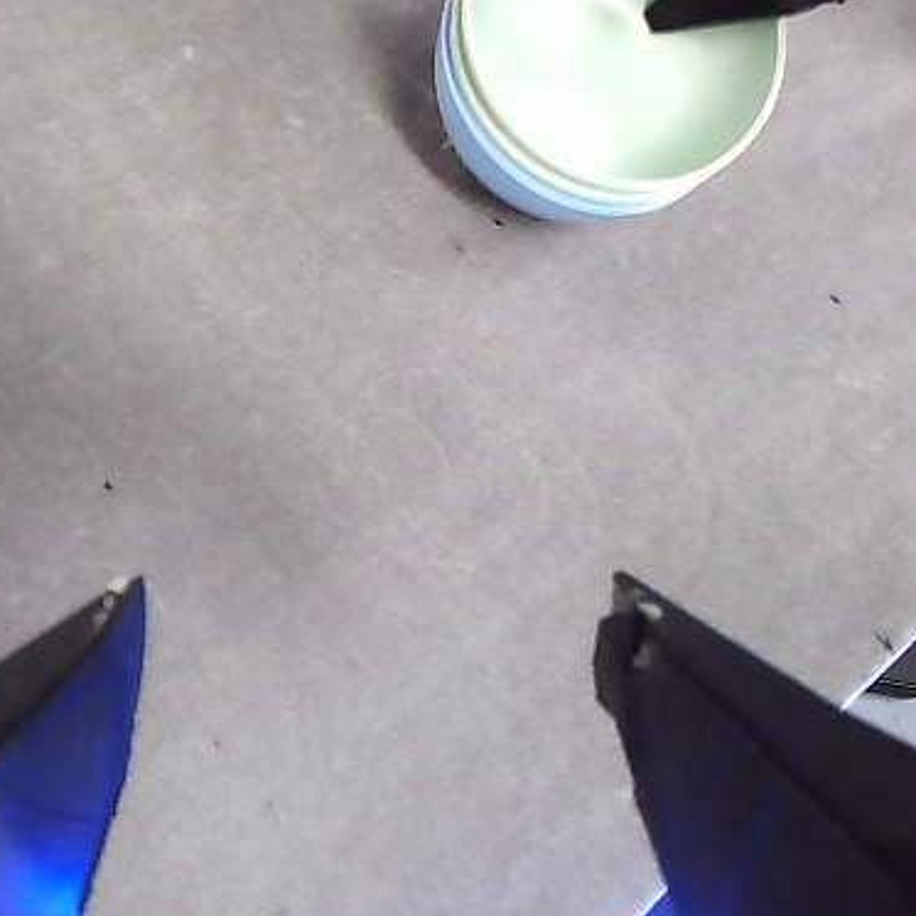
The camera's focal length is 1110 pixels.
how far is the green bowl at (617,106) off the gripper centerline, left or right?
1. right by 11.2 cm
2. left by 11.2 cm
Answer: 1
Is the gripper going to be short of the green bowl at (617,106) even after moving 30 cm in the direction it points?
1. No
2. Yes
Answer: 2
